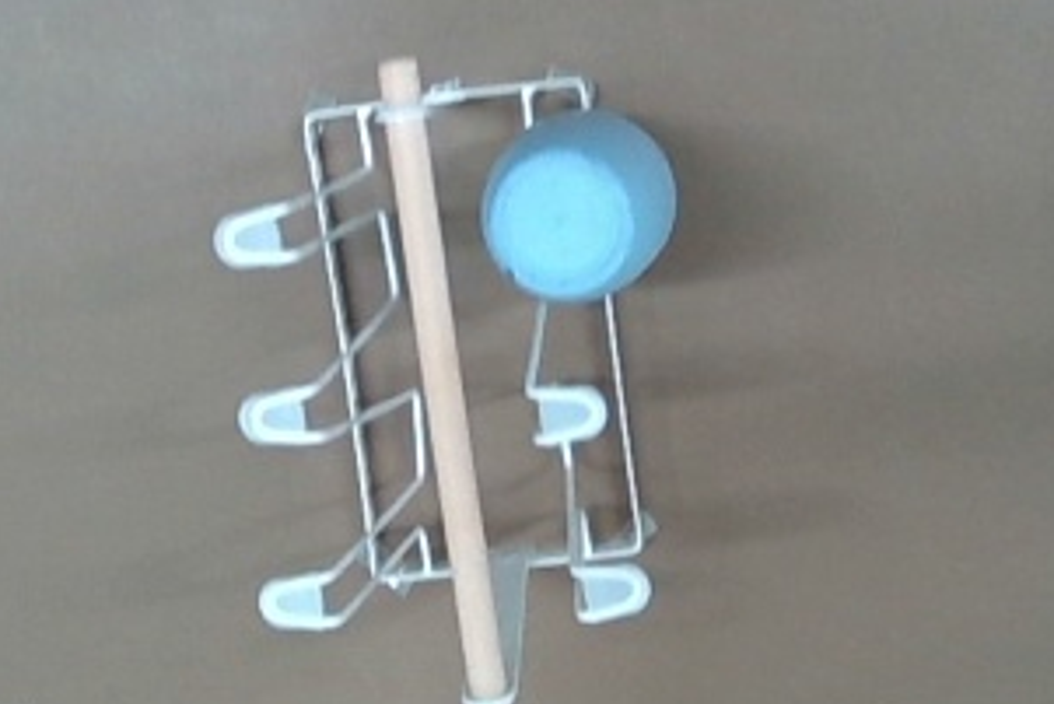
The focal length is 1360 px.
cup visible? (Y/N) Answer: Y
